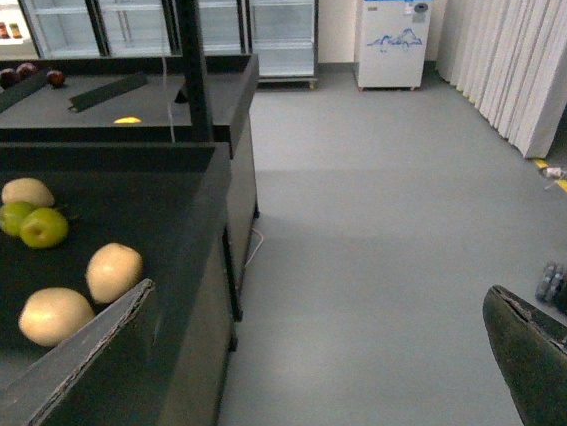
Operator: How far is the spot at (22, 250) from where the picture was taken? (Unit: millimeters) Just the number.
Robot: 725
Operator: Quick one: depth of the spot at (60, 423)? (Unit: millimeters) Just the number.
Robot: 65
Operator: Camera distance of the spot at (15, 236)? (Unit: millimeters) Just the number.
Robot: 757
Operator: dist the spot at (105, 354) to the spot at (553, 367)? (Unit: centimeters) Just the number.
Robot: 8.7
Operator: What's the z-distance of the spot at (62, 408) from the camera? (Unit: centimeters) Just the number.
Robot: 6.5
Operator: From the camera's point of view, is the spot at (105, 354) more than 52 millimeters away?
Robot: Yep.
